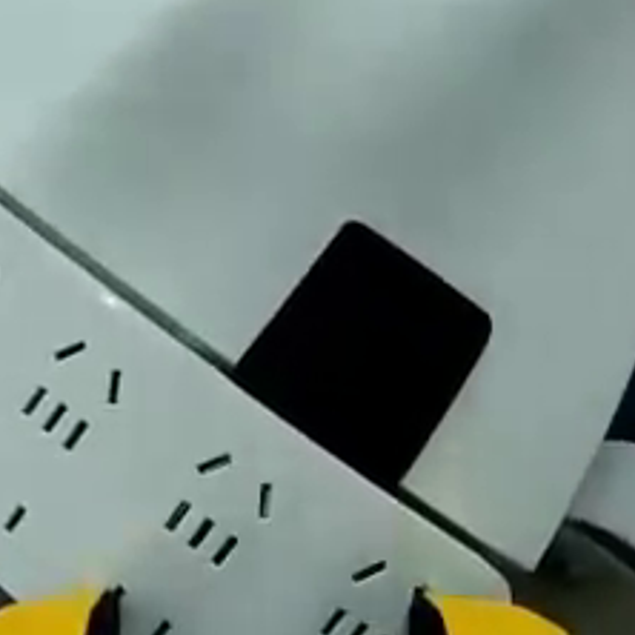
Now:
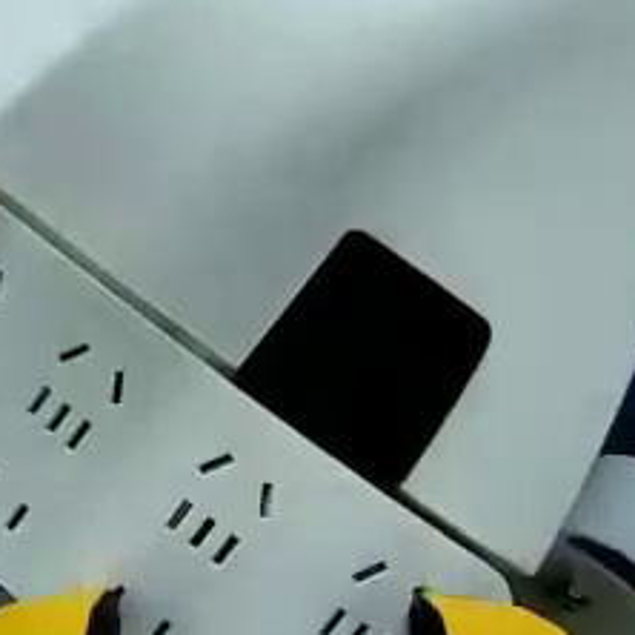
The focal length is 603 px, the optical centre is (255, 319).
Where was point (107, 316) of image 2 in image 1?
[102, 312]
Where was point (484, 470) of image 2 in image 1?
[484, 464]
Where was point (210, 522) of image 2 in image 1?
[208, 522]
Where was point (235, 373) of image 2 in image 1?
[234, 370]
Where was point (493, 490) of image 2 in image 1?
[493, 485]
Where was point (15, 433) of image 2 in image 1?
[11, 434]
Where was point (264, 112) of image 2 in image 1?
[260, 101]
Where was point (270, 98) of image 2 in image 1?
[266, 86]
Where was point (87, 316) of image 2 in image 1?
[82, 312]
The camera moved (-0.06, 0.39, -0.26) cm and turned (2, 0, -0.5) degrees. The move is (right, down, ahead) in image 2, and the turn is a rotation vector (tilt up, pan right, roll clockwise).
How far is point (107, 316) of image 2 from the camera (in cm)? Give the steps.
Same point in image 1: (102, 312)
Lens distortion: small
Without the rotation = (102, 312) rotated by (-2, 0, 0.5) degrees = (102, 332)
Shift in y = 332 - 316 = 16 px
Pixels from centre = 332 - 319 = 13 px
Depth = (focal length * move down - pixels from centre * move ahead) / shift = (603 * 0.39 - 13 * (-0.26)) / 16 = (235.17 - (-3.38)) / 16 = 238.55 / 16 = 14.9 cm
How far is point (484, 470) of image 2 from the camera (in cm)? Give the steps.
Same point in image 1: (484, 464)
Lens distortion: too large to triangulate
Depth by eye ≈ 14.7 cm
